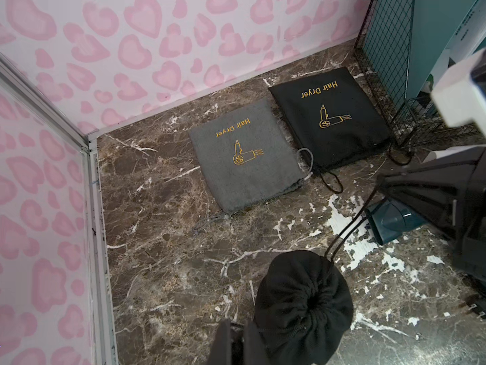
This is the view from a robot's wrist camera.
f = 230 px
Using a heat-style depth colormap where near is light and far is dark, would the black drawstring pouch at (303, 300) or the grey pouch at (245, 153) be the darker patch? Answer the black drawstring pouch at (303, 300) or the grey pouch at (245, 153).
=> the grey pouch
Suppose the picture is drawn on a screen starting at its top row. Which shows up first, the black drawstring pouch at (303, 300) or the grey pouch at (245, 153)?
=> the grey pouch
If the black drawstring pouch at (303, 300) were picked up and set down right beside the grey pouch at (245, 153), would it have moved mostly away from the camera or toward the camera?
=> away from the camera
